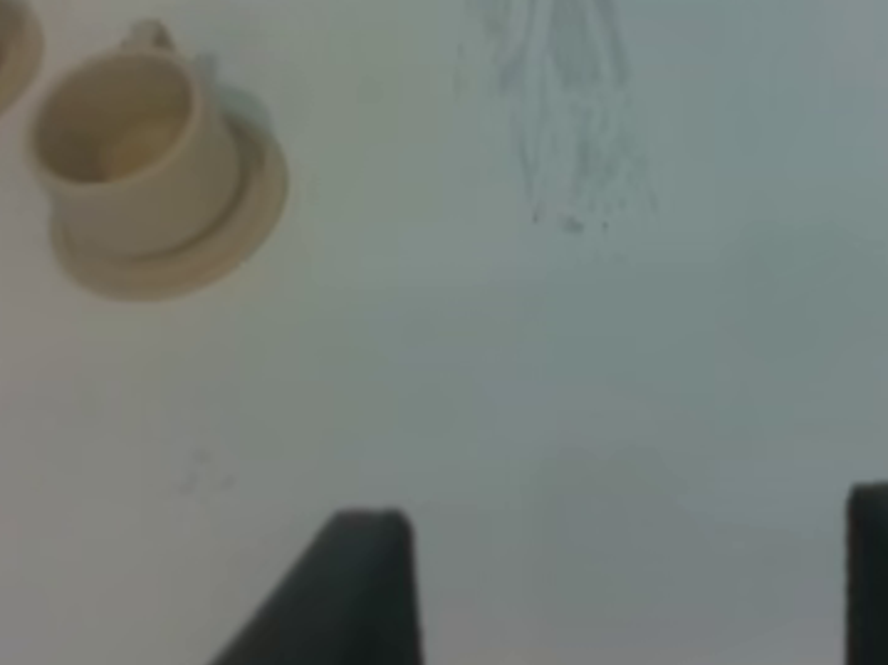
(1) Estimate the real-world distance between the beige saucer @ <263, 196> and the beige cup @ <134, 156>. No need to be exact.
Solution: 4 cm
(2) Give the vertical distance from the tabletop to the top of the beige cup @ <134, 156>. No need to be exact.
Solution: 5 cm
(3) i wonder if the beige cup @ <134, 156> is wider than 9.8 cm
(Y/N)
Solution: N
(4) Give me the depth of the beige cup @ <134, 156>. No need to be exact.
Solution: 49 cm
